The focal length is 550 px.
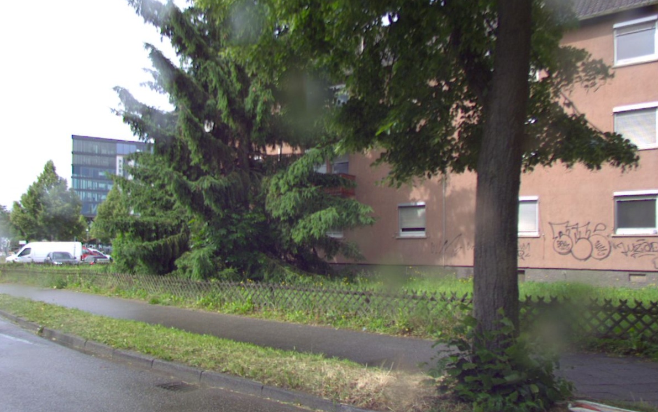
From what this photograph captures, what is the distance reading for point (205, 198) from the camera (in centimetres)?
1701

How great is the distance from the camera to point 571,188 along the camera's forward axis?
20622 millimetres

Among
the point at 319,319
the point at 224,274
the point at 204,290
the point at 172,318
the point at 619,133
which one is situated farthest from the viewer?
the point at 224,274

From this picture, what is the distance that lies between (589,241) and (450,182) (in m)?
5.30

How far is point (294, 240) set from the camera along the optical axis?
17769 mm

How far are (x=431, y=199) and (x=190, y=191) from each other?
1093 centimetres

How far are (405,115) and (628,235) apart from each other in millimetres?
16312

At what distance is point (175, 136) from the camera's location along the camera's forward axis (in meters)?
18.1

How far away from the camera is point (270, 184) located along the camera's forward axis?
17.6 meters

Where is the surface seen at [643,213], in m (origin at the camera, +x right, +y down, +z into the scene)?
(12.07, 0.34, 23.38)

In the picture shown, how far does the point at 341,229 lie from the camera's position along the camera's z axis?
19085mm

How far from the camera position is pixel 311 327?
10.4m

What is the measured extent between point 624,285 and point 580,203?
295 centimetres

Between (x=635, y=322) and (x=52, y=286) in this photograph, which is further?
(x=52, y=286)

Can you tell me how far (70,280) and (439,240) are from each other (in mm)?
14492

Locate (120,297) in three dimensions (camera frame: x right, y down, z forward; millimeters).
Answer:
(-6296, 2664, 15893)

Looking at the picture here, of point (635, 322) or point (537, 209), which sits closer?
point (635, 322)

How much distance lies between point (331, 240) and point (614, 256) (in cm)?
934

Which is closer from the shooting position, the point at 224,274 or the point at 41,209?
the point at 224,274

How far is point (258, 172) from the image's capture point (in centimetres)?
2080

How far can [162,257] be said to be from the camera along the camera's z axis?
17.0 metres

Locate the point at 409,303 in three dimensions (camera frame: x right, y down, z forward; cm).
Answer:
(136, 166, 980)

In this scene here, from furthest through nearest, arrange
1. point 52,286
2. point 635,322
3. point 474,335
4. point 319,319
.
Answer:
1. point 52,286
2. point 319,319
3. point 474,335
4. point 635,322
